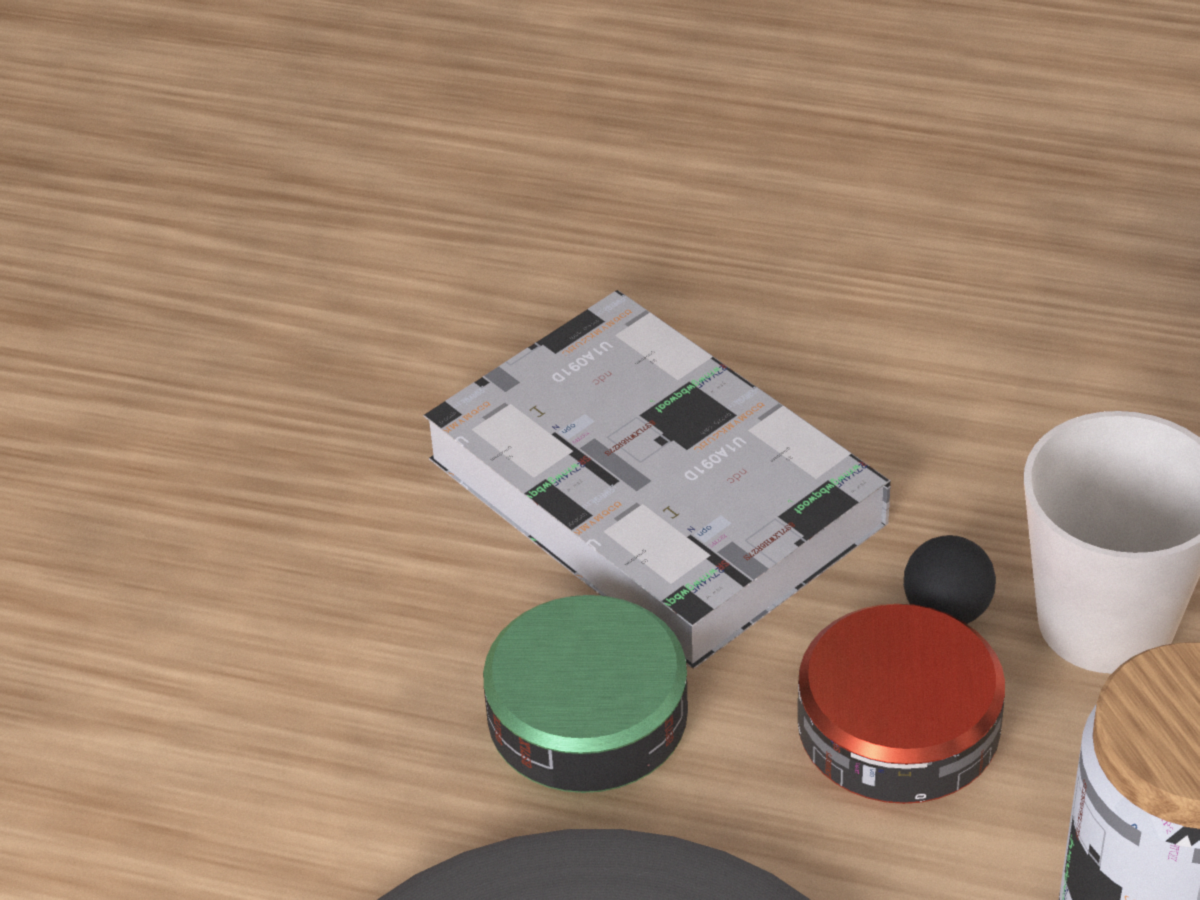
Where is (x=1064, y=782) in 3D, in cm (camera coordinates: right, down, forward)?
(19.2, 13.7, 108.8)

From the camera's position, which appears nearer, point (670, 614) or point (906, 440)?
point (670, 614)

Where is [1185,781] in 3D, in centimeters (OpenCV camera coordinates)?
(20.1, 11.4, 90.6)

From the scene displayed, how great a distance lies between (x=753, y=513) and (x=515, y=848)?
0.650ft

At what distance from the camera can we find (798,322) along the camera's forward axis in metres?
1.289

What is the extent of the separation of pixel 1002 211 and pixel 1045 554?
30.2cm

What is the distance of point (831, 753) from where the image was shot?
1.076 metres

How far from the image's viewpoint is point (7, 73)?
145.6 centimetres

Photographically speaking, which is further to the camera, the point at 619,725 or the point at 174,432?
the point at 174,432

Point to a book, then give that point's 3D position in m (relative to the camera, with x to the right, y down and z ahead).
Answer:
(658, 473), at (0.026, 0.011, 1.181)

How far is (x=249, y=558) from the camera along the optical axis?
1.194 meters

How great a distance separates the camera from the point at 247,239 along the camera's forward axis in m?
1.350

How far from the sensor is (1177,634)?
1.141 m

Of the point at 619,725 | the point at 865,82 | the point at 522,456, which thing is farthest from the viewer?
the point at 865,82

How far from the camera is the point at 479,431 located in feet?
3.949

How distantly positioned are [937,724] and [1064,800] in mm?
65

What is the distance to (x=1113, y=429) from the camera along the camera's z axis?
1117 mm

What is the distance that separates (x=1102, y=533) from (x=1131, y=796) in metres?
0.253
